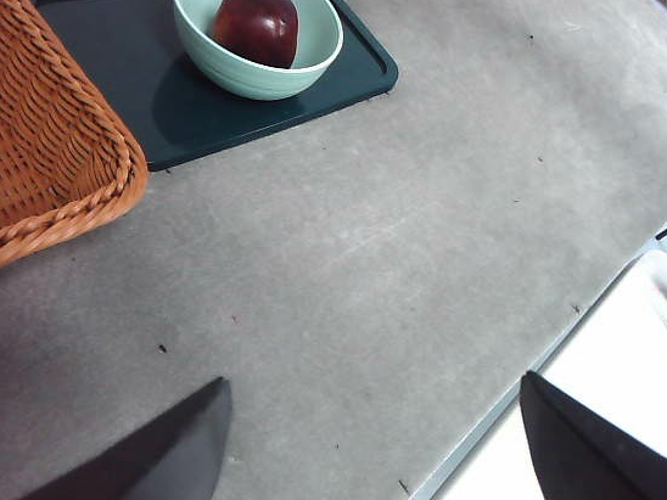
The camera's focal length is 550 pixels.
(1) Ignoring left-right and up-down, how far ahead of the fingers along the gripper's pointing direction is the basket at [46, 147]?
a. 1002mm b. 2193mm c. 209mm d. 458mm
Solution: c
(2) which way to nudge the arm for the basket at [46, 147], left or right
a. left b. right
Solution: a
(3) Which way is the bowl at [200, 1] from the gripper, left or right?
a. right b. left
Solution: b
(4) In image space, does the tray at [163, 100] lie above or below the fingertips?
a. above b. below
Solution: a
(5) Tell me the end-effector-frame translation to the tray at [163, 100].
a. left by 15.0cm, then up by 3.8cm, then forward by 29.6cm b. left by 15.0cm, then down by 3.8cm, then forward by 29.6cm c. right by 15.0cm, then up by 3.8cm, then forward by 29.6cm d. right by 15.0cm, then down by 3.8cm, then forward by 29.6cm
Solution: a
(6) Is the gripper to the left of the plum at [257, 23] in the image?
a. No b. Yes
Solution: a
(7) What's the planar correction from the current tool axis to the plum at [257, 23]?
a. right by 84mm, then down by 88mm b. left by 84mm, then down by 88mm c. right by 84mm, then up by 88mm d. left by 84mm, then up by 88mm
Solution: d
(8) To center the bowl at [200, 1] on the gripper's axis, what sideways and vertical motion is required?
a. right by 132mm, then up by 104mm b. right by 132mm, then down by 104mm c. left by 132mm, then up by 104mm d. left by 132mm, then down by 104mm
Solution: c
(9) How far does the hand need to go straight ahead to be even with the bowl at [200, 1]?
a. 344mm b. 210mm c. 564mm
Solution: a
